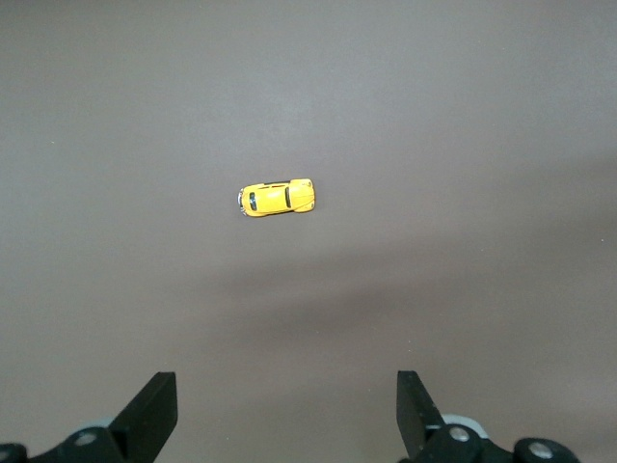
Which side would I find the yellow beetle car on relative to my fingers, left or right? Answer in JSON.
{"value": "left"}
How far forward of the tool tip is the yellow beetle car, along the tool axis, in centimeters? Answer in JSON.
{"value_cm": 37.4}
